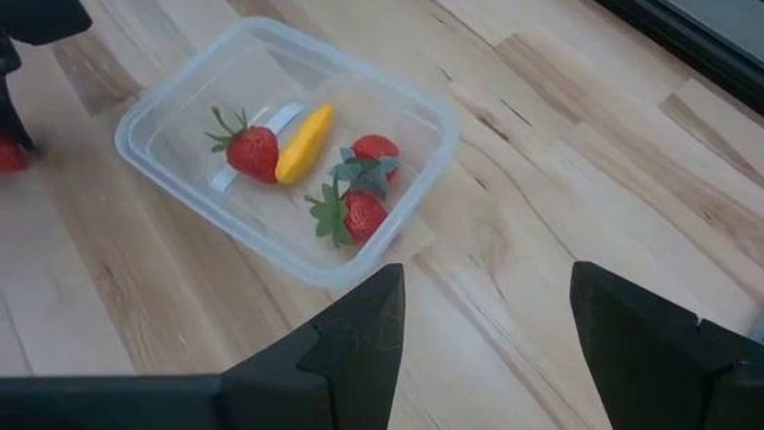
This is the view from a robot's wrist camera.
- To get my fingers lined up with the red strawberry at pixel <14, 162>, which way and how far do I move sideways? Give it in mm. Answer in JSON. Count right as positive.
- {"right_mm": -300}
